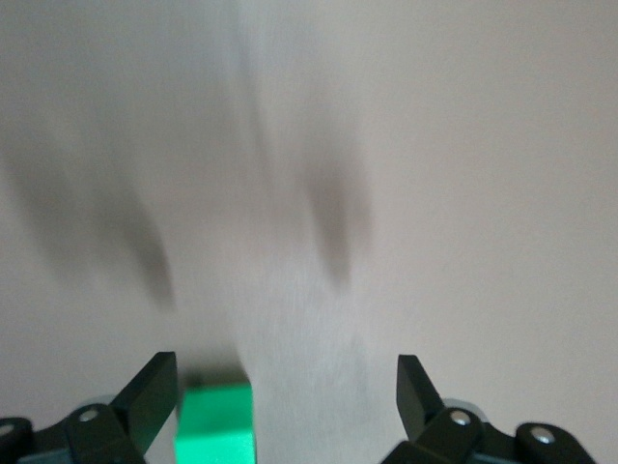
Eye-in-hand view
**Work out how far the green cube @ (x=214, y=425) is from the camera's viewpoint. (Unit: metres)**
0.174 metres

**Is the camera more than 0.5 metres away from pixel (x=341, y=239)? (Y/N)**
N

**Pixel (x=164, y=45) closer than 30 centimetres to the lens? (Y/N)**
Y

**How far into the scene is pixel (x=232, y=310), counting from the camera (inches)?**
7.6 inches

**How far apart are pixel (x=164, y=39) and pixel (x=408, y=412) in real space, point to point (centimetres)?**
18.0 centimetres

